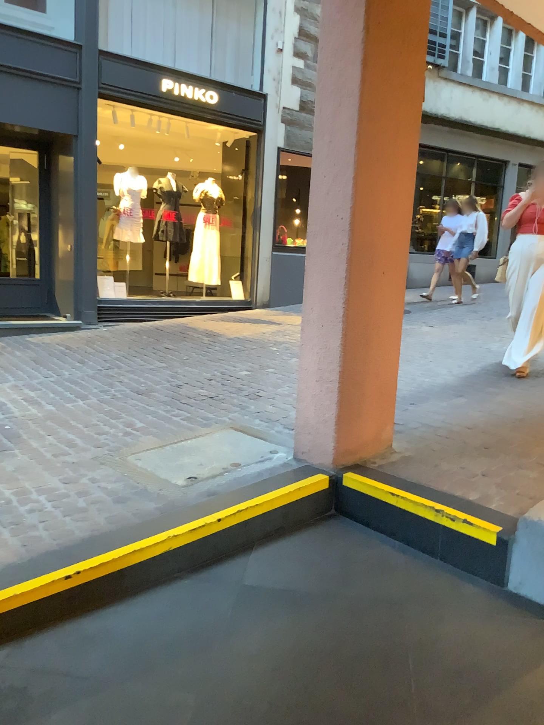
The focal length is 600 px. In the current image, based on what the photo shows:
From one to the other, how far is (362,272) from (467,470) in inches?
42.4

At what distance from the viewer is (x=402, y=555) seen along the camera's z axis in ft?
8.29

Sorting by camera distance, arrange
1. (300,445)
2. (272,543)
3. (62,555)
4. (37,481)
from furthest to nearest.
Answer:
(300,445), (37,481), (272,543), (62,555)

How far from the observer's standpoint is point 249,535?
255cm

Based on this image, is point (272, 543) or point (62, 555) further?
point (272, 543)

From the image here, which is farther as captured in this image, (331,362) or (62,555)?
(331,362)

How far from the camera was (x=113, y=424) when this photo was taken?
3.63 meters

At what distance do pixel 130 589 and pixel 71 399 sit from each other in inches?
90.3

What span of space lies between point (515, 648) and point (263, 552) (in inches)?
39.4

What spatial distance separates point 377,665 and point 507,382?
308 centimetres

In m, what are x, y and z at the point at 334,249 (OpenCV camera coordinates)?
(0.30, -0.50, 2.88)

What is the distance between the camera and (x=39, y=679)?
1.68 m

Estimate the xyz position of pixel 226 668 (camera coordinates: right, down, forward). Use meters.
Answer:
(-0.13, 0.92, 1.76)

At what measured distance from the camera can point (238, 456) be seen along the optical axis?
3.12 m

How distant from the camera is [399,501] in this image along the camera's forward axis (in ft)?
8.63

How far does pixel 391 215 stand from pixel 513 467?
1.35 metres

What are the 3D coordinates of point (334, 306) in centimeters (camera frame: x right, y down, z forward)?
(31, -24, 290)

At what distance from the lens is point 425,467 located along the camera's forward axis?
9.70 ft

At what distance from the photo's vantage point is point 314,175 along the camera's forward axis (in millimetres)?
2877

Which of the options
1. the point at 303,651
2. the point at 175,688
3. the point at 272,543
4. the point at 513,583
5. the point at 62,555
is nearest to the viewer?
the point at 175,688

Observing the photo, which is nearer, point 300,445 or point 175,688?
point 175,688

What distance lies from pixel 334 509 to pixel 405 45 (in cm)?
220

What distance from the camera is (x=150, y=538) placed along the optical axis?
7.33 feet
